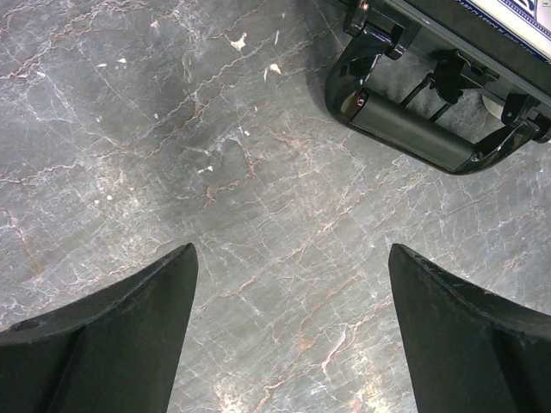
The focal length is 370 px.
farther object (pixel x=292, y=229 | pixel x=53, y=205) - pixel x=292, y=229
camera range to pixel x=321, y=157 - 0.247 m
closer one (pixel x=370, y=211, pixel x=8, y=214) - pixel x=8, y=214
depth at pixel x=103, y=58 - 0.205 m
